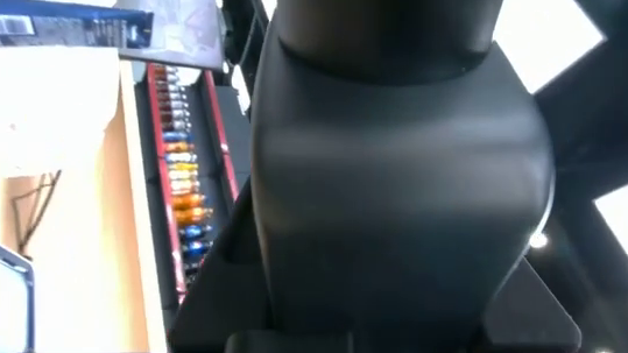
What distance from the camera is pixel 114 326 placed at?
0.594 m

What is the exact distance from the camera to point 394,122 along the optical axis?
0.156 ft

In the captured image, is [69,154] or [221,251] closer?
[221,251]

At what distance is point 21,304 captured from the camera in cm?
30.3

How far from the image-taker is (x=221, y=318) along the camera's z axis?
74 mm

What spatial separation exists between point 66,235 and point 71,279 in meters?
0.074

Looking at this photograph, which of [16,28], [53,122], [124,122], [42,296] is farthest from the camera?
[124,122]

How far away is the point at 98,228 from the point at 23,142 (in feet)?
0.994

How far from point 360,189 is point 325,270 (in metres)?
0.015

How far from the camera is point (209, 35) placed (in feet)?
2.761

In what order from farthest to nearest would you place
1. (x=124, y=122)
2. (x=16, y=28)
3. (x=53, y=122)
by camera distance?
(x=124, y=122)
(x=53, y=122)
(x=16, y=28)

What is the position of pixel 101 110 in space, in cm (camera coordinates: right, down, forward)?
(-29.1, -9.2, 52.9)

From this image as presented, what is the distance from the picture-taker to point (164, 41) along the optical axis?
774 mm

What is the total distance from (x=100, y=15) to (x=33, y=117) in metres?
0.165

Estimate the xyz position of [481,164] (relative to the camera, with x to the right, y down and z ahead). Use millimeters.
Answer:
(21, -1, 46)

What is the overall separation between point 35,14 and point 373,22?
1.655 feet

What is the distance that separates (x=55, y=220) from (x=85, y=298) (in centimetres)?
14.4

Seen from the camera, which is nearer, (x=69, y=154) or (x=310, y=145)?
(x=310, y=145)

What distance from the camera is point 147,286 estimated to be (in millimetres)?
553

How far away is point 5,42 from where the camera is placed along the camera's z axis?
42.2 cm

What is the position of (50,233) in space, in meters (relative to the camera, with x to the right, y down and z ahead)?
(-0.426, 0.092, 0.630)

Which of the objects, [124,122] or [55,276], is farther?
[124,122]

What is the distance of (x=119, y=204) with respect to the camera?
685mm
